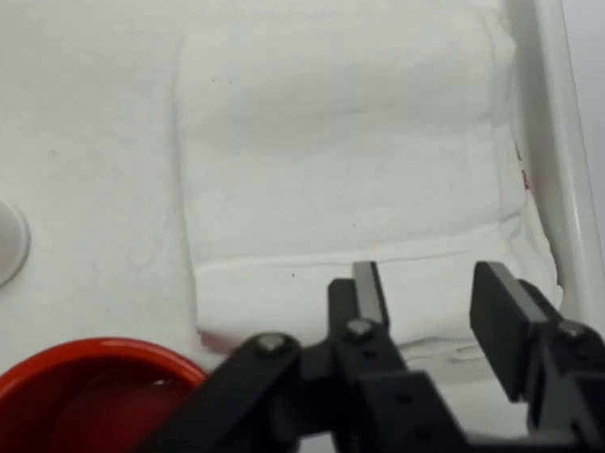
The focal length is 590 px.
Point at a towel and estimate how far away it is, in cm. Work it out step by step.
Location: (351, 162)
Endpoints: (184, 208), (522, 175)
Apparent size = √((522 - 184)² + (208 - 175)²) = 340 px
Real size ≈ 15.4 cm
Distance from the camera = focal length × real size / apparent size = 590 × 15.4 / 340 = 26.7 cm
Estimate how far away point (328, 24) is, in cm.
28.5
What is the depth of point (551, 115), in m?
0.277
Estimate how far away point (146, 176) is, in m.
0.269
